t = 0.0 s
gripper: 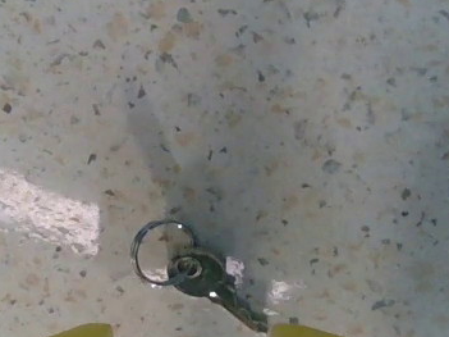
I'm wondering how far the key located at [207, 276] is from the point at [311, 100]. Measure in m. 0.046
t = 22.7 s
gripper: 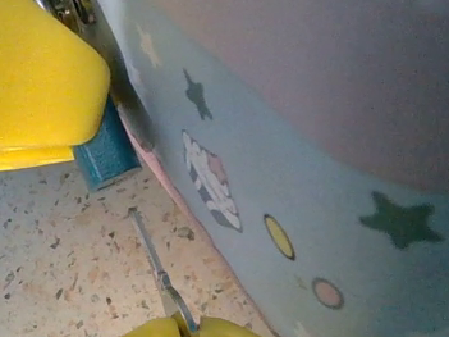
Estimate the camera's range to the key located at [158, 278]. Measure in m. 0.135
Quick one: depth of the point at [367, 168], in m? 0.045
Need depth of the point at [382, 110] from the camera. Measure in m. 0.040
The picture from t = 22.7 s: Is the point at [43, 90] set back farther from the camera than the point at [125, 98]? no
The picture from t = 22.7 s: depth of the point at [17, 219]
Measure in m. 0.166
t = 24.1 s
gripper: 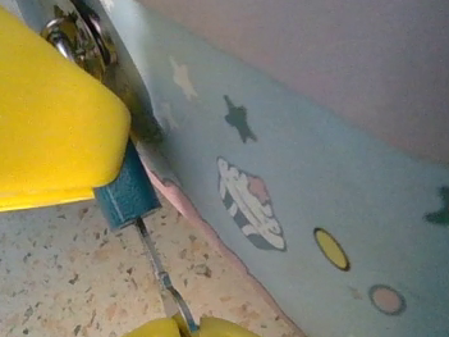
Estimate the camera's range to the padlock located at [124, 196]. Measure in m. 0.096
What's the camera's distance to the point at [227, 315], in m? 0.134
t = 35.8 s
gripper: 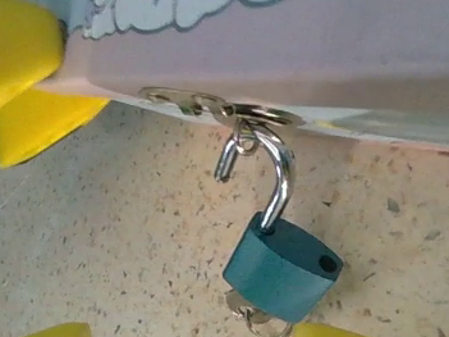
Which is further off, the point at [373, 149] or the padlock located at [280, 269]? point at [373, 149]
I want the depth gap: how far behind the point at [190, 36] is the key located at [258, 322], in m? 0.064
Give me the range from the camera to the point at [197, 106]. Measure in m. 0.102
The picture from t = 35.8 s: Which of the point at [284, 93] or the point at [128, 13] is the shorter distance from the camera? point at [284, 93]
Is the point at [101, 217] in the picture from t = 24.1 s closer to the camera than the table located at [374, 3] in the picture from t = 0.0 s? no
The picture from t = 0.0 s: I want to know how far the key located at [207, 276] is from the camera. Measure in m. 0.118
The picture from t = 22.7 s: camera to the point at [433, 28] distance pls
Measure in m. 0.035
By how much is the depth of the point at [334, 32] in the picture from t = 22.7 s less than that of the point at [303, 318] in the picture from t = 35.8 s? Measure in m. 0.101
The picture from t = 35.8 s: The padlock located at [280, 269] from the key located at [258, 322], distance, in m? 0.034
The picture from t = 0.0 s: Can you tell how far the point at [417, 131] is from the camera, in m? 0.110
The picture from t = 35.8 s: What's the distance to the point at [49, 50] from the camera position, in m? 0.120
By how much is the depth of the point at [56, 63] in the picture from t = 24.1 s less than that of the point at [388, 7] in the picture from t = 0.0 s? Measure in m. 0.027
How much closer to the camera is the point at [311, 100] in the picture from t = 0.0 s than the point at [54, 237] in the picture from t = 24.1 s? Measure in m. 0.062
